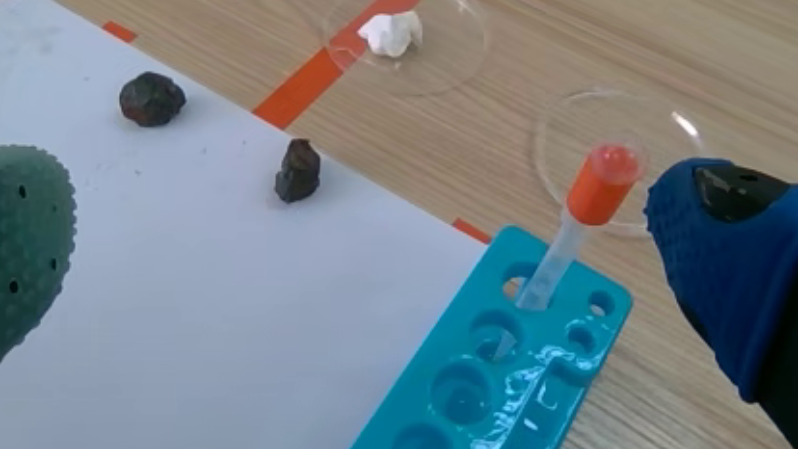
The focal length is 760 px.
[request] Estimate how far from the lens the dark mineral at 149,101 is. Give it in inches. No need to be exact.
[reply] 14 in
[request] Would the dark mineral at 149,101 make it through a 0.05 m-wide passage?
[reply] Yes
